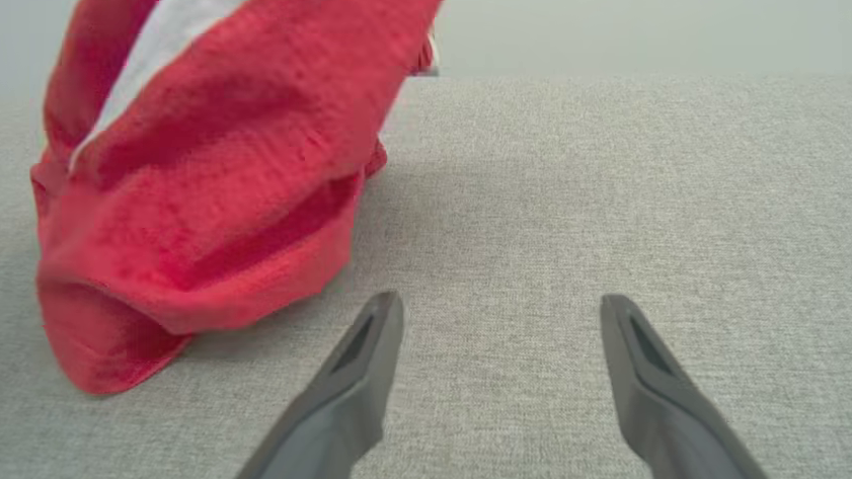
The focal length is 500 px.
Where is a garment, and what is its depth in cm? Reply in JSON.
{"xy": [240, 138], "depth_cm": 15.8}
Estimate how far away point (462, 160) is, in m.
0.285
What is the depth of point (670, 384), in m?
0.080
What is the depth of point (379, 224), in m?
0.244
